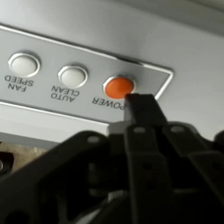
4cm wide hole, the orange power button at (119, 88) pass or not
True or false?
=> true
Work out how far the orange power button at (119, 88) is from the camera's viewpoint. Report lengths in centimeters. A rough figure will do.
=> 18
